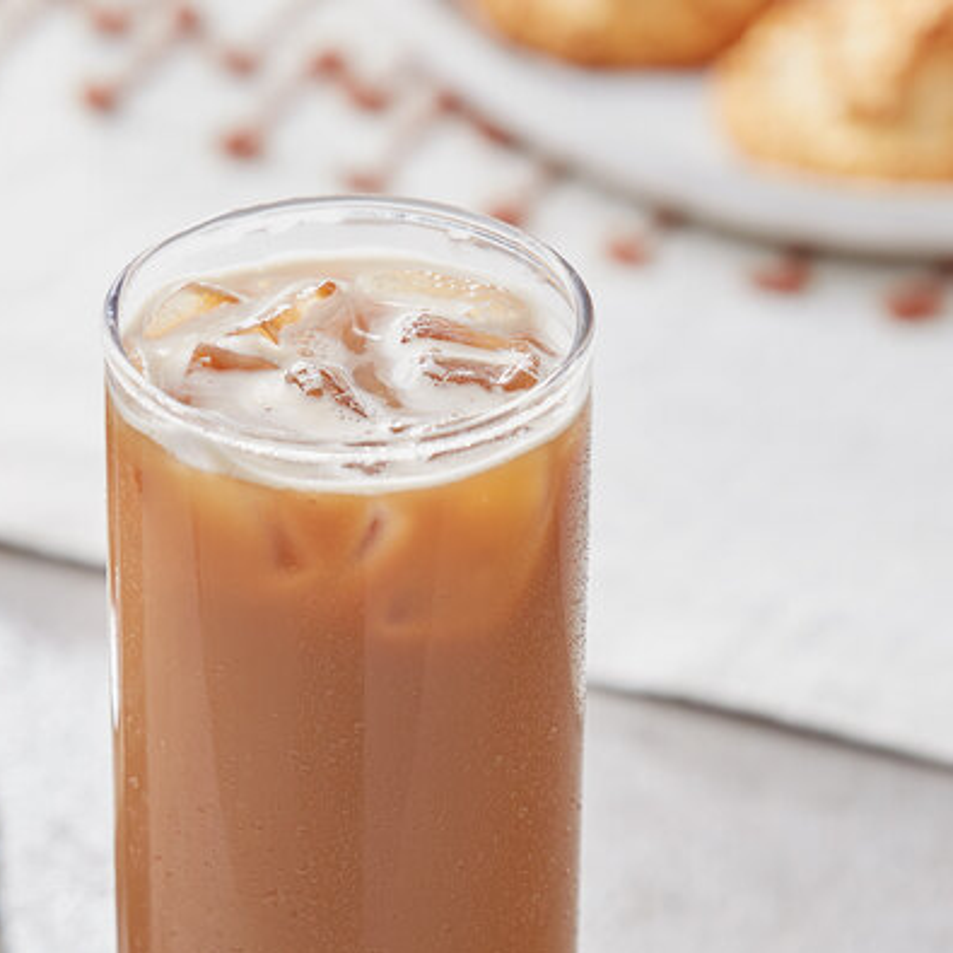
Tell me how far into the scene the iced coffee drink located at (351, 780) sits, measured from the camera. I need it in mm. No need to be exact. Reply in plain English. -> Looks like 721mm.
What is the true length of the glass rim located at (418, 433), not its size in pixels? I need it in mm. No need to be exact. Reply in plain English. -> My estimate is 66mm.
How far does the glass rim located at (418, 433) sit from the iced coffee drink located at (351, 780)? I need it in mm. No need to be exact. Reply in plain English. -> About 52mm apart.
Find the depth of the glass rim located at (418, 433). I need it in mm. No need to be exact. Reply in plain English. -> About 700mm.
